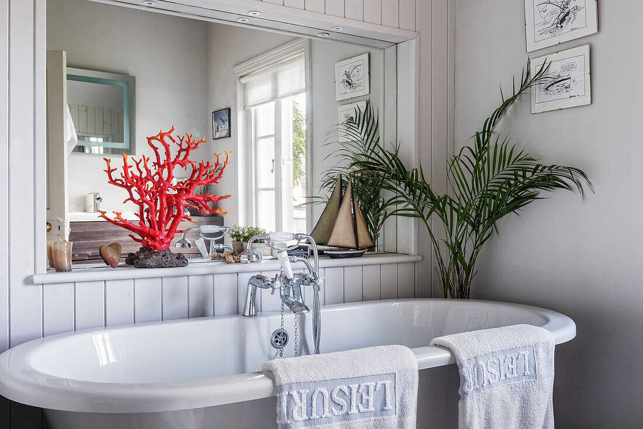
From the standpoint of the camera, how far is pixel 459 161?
8.82ft

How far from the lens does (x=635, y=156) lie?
195 centimetres

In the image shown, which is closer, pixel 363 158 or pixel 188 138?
pixel 188 138

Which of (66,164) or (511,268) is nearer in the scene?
(66,164)

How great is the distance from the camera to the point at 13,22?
1.83m

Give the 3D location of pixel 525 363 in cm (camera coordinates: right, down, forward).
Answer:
(63, 46, 170)

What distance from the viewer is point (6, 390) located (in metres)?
1.29

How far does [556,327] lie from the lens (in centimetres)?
185

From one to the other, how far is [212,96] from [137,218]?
1.95ft

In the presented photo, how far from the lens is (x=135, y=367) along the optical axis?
6.08 feet

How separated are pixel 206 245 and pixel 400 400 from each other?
44.0 inches

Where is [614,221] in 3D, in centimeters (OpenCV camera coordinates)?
(108, 2, 203)

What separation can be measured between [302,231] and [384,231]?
0.45 meters

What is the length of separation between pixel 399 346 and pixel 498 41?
5.31ft

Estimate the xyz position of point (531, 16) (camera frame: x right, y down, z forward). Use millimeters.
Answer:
(885, -838, 2332)

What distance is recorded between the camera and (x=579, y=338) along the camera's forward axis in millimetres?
2180

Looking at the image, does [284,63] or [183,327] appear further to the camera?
[284,63]

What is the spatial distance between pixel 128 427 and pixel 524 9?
2.21 m

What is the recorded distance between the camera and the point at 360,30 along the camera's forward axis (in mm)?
2494

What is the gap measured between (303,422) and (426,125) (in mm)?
1697

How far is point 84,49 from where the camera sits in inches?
81.0
